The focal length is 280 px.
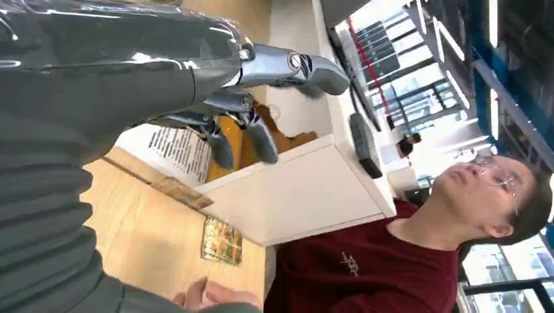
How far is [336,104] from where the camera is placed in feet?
1.156

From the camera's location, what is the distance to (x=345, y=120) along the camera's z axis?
0.339 metres

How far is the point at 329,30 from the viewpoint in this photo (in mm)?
520

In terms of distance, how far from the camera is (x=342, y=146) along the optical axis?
313 millimetres

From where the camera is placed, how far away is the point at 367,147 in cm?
31.2

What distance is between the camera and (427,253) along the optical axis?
0.505 meters
